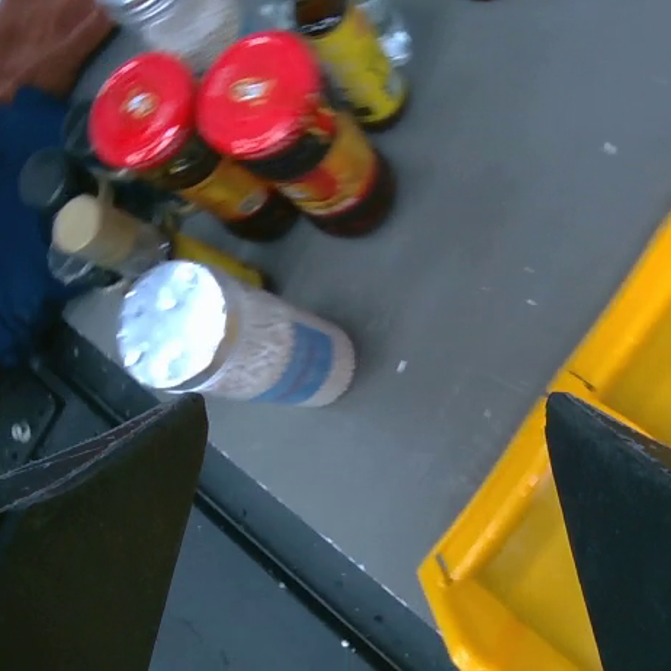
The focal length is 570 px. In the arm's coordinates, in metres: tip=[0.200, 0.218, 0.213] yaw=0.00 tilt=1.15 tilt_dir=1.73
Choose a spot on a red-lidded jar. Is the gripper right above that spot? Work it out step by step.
Red-lidded jar: at (265, 112)
Where the gripper would land: (492, 441)
Error right in the picture ≈ -0.080 m
Error up in the picture ≈ 0.145 m
Picture right, in the arm's axes = (cos(yaw), sin(yaw)) = (cos(0.00), sin(0.00)) = (1.000, 0.000)
Picture up, in the arm's axes = (-sin(yaw), cos(yaw)) = (0.000, 1.000)
Move = error right * picture right + error up * picture up = -0.080 * (1.000, 0.000) + 0.145 * (0.000, 1.000) = (-0.080, 0.145) m
Goal = tip + move = (0.200, 0.218) + (-0.080, 0.145) = (0.120, 0.363) m
Length of the move = sqrt((-0.080)^2 + 0.145^2) = 0.166 m
Lined up (within 0.02 m)? 0.166 >= 0.02, so no
